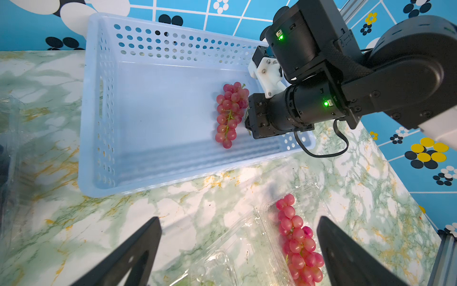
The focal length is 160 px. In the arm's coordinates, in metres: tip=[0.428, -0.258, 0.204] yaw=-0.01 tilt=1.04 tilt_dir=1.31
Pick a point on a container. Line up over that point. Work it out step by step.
Container: at (245, 259)
Going straight down, the gripper lands at: (190, 229)
Offset right in the picture ≈ 0.092 m
Offset up in the picture ≈ -0.039 m
Picture right, in the arm's axes = (cos(yaw), sin(yaw)) = (cos(-0.01), sin(-0.01)) = (1.000, -0.010)
Picture up, in the arm's axes = (-sin(yaw), cos(yaw)) = (0.010, 1.000)
Move = offset right · picture right + offset up · picture up = 0.092 · (1.000, -0.010) + (-0.039) · (0.010, 1.000) = (0.092, -0.040) m
Goal = tip + move = (0.428, -0.258) + (0.092, -0.040) = (0.520, -0.298) m
Length of the move = √(0.092² + (-0.040)²) = 0.100 m
Already lined up (within 0.02 m)? 0.100 ≥ 0.02, so no
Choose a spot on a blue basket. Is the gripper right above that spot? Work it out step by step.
Blue basket: at (157, 73)
Going straight down, the gripper lands at: (190, 229)
Offset right in the picture ≈ -0.103 m
Offset up in the picture ≈ 0.265 m
Picture right, in the arm's axes = (cos(yaw), sin(yaw)) = (cos(-0.01), sin(-0.01)) = (1.000, -0.010)
Picture up, in the arm's axes = (-sin(yaw), cos(yaw)) = (0.010, 1.000)
Move = offset right · picture right + offset up · picture up = -0.103 · (1.000, -0.010) + 0.265 · (0.010, 1.000) = (-0.100, 0.266) m
Goal = tip + move = (0.428, -0.258) + (-0.100, 0.266) = (0.328, 0.008) m
Length of the move = √((-0.100)² + 0.266²) = 0.284 m
Lined up (within 0.02 m)? 0.284 ≥ 0.02, so no
